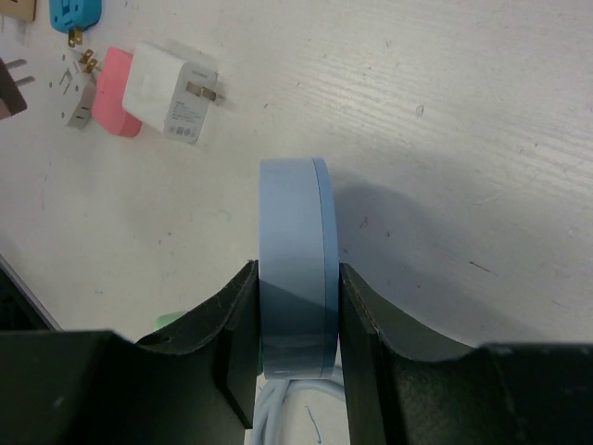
Q: When the light blue round socket seen at 299,263 is moved to the white charger seen at 170,93, does it go right or left in the photo?
A: left
Q: For grasp planning: is the width of the white charger seen at 170,93 less than 9 cm?
A: yes
Q: With respect to the camera, is the white charger seen at 170,93 moved farther or closer when it's brought to the light blue round socket seen at 299,263?
A: closer
Q: To bring the white charger seen at 170,93 over to the light blue round socket seen at 299,263, does the robot need to move it down or up in the image?
A: down
Q: If the fingers spread to 1.1 cm, is the light blue round socket seen at 299,263 too wide for them?
A: yes
